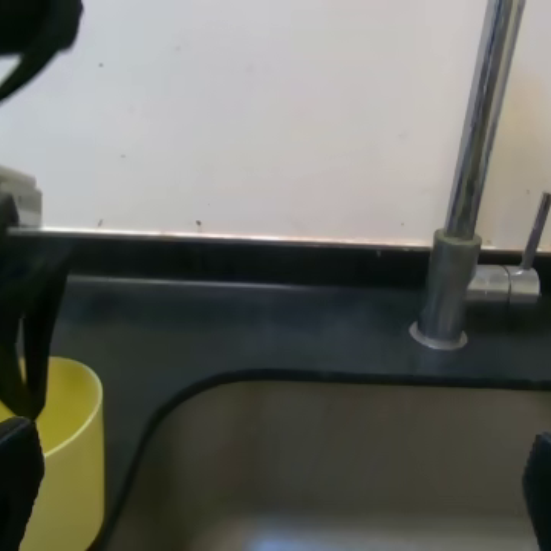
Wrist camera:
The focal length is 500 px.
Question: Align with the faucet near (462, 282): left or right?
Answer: right

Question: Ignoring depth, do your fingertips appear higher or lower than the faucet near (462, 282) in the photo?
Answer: lower

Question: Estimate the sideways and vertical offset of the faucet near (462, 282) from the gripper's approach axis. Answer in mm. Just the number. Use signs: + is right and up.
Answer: [132, -114]

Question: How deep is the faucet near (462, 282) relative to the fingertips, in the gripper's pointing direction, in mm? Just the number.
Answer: 275

